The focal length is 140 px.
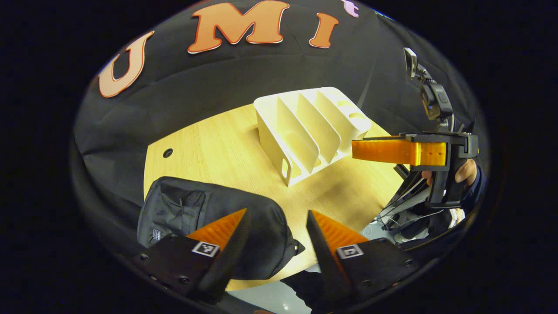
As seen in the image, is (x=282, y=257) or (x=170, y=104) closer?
(x=282, y=257)

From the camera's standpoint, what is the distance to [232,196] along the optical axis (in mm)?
339

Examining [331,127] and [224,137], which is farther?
[224,137]

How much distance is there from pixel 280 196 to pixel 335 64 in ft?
2.718

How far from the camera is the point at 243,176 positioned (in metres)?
0.436

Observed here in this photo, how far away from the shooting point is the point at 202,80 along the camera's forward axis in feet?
1.419

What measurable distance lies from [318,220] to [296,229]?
26.1 centimetres

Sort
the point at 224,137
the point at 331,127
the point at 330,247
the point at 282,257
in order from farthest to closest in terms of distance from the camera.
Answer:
the point at 224,137
the point at 331,127
the point at 282,257
the point at 330,247

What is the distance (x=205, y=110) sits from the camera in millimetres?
577

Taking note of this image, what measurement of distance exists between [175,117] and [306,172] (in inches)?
25.81

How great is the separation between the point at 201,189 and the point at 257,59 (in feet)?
2.067

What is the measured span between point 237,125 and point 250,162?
0.770ft

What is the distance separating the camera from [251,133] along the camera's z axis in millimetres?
556

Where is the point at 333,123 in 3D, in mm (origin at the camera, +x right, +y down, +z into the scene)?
(202, -156, 470)

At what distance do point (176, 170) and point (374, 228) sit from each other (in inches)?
61.15

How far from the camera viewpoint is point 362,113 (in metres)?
0.431

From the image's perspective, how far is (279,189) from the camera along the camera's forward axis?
0.412m

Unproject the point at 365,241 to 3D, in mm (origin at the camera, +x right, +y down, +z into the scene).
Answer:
(59, 62, 65)

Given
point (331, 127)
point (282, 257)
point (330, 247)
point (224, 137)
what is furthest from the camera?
point (224, 137)

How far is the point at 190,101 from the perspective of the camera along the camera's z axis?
1.612ft

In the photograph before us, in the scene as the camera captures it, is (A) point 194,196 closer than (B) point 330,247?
No

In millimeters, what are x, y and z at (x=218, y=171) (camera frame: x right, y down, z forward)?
(-205, 43, 442)

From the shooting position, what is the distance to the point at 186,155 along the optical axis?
47.7 cm
